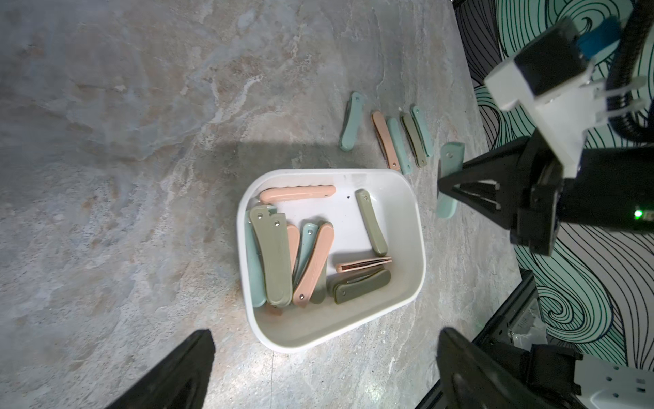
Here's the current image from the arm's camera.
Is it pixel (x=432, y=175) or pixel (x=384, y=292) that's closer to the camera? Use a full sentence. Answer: In the comparison between pixel (x=432, y=175) and pixel (x=384, y=292), the closer to the camera is pixel (x=384, y=292).
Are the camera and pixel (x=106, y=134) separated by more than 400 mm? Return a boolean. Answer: False
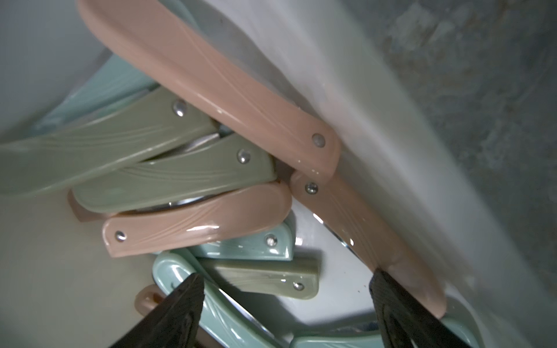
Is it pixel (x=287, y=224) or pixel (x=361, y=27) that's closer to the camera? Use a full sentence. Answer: In the comparison between pixel (x=287, y=224) and pixel (x=361, y=27), the closer to the camera is pixel (x=361, y=27).
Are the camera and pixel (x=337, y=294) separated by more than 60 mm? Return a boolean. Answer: True
